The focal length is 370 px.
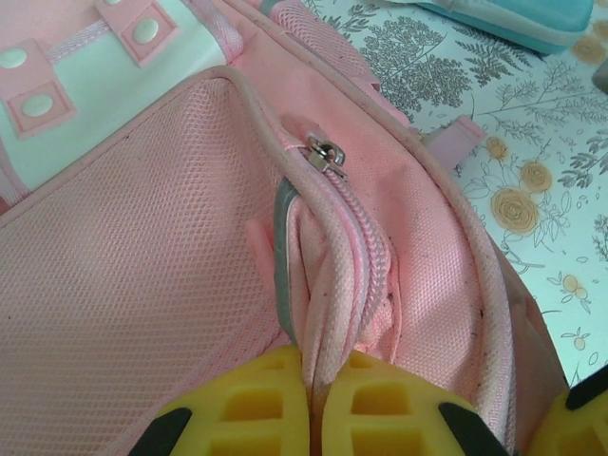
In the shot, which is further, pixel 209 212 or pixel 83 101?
pixel 83 101

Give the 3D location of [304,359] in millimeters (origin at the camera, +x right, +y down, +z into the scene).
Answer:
(-1, 25, 71)

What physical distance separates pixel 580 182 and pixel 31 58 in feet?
1.222

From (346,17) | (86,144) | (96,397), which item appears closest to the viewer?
(96,397)

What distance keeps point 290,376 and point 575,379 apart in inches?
10.17

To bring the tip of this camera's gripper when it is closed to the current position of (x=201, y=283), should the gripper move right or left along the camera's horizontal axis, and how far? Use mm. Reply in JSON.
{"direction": "left", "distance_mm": 33}

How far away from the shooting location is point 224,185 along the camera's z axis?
11.5cm

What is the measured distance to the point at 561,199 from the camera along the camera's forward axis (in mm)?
295

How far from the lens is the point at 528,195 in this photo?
29.2 centimetres

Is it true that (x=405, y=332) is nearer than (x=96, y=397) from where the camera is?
Yes

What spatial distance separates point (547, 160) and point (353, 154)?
0.279 metres

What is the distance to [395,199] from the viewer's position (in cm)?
9.5

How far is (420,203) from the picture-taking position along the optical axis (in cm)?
9.2

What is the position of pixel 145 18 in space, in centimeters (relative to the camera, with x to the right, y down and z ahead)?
(-6.5, -8.5, 14.8)

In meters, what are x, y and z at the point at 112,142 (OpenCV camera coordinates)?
(-0.071, -0.031, 0.135)

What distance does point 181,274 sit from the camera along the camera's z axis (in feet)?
0.363

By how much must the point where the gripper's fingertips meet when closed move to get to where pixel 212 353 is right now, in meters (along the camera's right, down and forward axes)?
(-0.029, 0.001, 0.011)

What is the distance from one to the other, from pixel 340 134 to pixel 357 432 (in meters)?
0.079

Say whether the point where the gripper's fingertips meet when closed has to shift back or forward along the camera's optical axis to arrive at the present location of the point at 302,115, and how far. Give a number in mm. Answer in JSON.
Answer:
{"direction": "forward", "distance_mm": 21}

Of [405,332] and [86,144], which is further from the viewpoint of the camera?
[86,144]

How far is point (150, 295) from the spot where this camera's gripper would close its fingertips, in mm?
54

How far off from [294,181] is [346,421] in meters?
0.050

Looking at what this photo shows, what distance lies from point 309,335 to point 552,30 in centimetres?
38.9

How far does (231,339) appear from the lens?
0.342 feet

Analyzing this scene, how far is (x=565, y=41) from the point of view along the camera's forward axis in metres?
0.331

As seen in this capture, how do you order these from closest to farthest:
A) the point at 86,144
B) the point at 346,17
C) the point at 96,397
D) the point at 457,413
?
1. the point at 457,413
2. the point at 96,397
3. the point at 86,144
4. the point at 346,17

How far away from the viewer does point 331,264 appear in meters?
0.073
